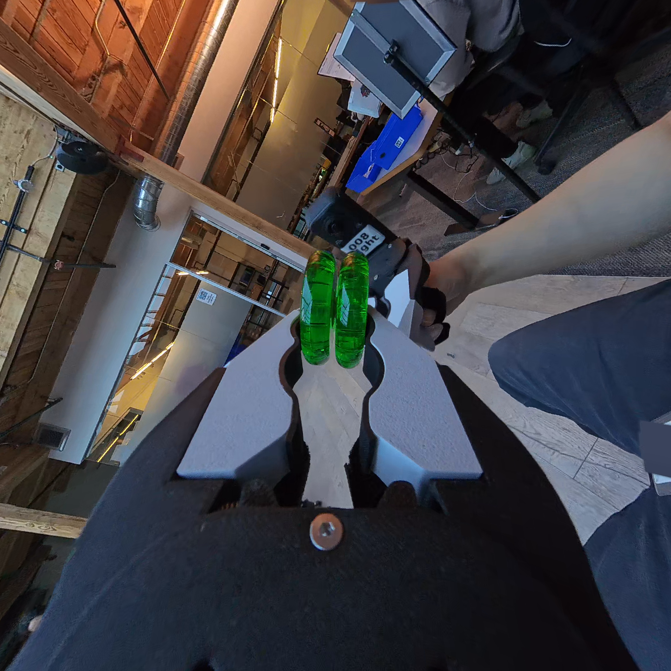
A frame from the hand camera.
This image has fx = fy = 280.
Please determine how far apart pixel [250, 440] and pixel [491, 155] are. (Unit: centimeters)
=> 131.1 cm
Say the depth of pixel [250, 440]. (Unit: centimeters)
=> 7.1 cm
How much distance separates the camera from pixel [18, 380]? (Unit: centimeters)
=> 413.3 cm
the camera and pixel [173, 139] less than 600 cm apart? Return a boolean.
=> true
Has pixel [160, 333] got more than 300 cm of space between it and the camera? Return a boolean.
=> true
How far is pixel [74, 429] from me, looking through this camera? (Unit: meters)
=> 4.783 m
